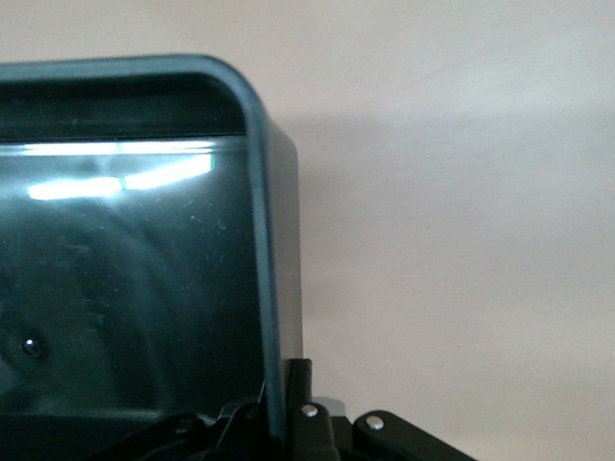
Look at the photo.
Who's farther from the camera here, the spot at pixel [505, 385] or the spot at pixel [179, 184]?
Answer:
The spot at pixel [505, 385].
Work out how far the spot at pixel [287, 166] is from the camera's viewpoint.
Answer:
Around 0.121 m.
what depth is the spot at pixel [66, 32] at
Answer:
Around 0.290 m.
